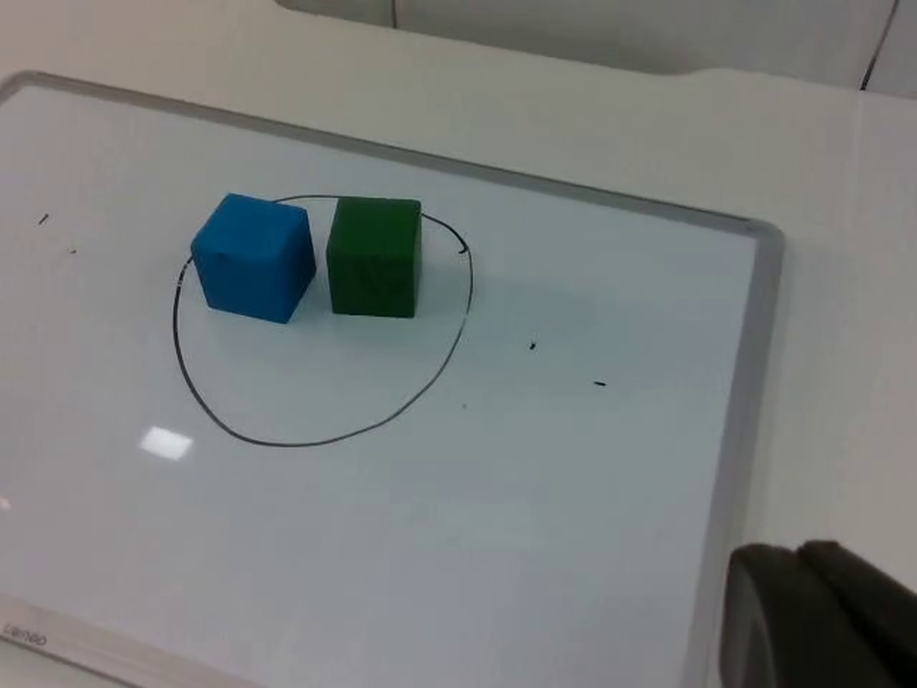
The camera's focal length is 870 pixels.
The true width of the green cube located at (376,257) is 0.051 metres.
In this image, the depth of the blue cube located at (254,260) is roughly 0.475 metres.
